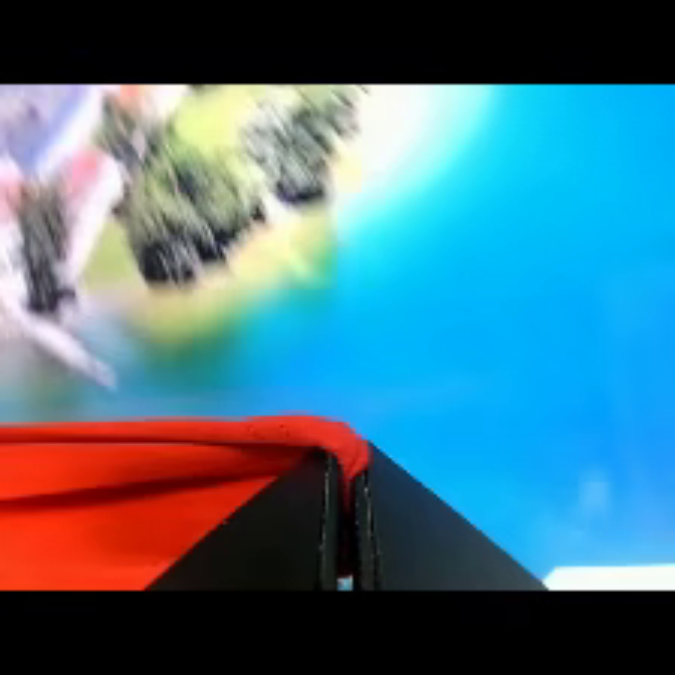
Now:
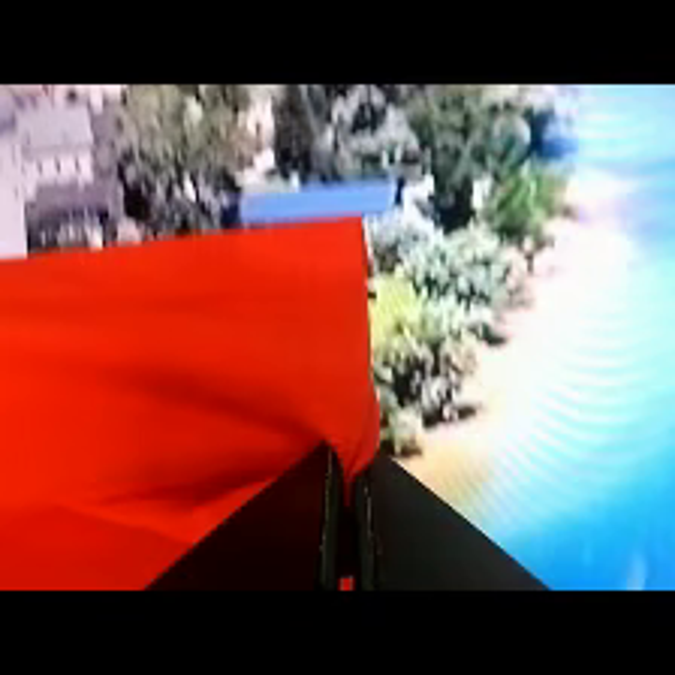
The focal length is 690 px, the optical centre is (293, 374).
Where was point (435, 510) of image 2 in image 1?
on the gripper
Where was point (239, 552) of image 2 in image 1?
on the gripper
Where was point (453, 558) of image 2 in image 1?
on the gripper
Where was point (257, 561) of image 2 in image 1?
on the gripper
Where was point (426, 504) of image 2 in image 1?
on the gripper
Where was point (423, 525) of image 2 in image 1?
on the gripper
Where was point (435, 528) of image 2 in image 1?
on the gripper
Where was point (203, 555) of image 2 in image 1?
on the gripper
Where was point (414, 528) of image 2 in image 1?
on the gripper
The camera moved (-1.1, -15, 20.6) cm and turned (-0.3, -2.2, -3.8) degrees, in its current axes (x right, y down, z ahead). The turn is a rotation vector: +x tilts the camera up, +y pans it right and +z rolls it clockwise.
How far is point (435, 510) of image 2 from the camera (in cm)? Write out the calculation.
Match in image 1: it moves with the camera, so can't triangulate
Depth ≈ 13.2 cm
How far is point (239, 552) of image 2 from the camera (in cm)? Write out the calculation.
Match in image 1: it moves with the camera, so can't triangulate
Depth ≈ 11.3 cm
